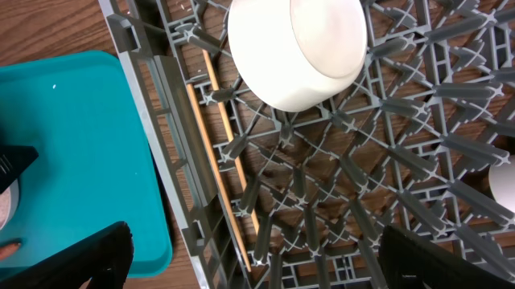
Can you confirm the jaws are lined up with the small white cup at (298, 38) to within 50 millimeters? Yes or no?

no

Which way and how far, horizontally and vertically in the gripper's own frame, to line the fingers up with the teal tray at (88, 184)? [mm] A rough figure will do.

233 millimeters left, 130 millimeters down

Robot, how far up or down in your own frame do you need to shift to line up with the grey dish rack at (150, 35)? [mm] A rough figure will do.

62 millimeters up

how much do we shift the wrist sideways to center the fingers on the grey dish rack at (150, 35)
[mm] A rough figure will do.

104 millimeters left

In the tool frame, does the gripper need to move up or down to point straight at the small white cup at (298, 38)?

up

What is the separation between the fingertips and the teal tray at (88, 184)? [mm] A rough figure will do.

352 millimeters

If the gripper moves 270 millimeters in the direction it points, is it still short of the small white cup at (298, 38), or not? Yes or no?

no

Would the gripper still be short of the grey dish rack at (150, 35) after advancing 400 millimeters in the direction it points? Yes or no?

no

